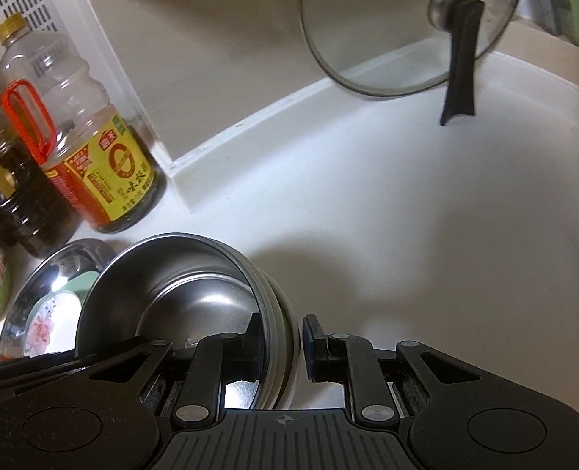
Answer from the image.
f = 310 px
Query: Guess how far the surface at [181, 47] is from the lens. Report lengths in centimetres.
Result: 24.0 centimetres.
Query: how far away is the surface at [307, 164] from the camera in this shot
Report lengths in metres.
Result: 0.341 metres.
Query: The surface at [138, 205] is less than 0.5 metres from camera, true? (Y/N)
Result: Y.
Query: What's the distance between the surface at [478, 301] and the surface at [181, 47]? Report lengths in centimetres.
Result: 32.6 centimetres.
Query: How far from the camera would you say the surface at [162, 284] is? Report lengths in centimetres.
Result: 16.5 centimetres.
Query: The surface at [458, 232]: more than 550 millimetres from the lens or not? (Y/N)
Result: N.
